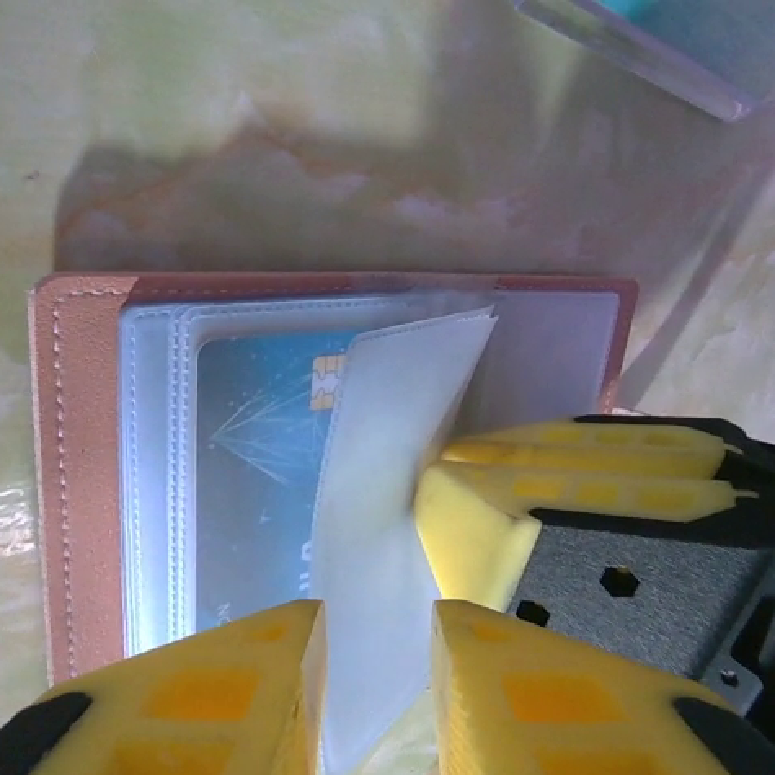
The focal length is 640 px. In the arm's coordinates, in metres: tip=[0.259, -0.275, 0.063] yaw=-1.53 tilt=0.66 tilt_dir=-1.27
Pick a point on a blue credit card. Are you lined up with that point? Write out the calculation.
Blue credit card: at (256, 441)
Going straight down, the gripper lands at: (252, 481)
Offset right in the picture ≈ 0.001 m
Offset up in the picture ≈ 0.009 m
Picture right, in the arm's axes = (cos(yaw), sin(yaw)) = (cos(-1.53), sin(-1.53)) = (0.041, -0.999)
Picture up, in the arm's axes = (-sin(yaw), cos(yaw)) = (0.999, 0.041)
Move = offset right × picture right + offset up × picture up = 0.001 × (0.041, -0.999) + 0.009 × (0.999, 0.041) = (0.009, -0.001) m
Target = tip + move = (0.259, -0.275) + (0.009, -0.001) = (0.268, -0.276) m
Length of the move = √(0.009² + (-0.001)²) = 0.009 m
Lined up (within 0.02 m)? 0.009 < 0.02, so yes
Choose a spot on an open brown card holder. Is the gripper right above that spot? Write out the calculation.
Open brown card holder: at (77, 473)
Going straight down, the gripper lands at: (252, 481)
Offset right in the picture ≈ -0.031 m
Offset up in the picture ≈ 0.007 m
Picture right, in the arm's axes = (cos(yaw), sin(yaw)) = (cos(-1.53), sin(-1.53)) = (0.041, -0.999)
Picture up, in the arm's axes = (-sin(yaw), cos(yaw)) = (0.999, 0.041)
Move = offset right × picture right + offset up × picture up = -0.031 × (0.041, -0.999) + 0.007 × (0.999, 0.041) = (0.006, 0.031) m
Target = tip + move = (0.259, -0.275) + (0.006, 0.031) = (0.265, -0.244) m
Length of the move = √(0.006² + 0.031²) = 0.032 m
Lined up (within 0.02 m)? 0.032 ≥ 0.02, so no
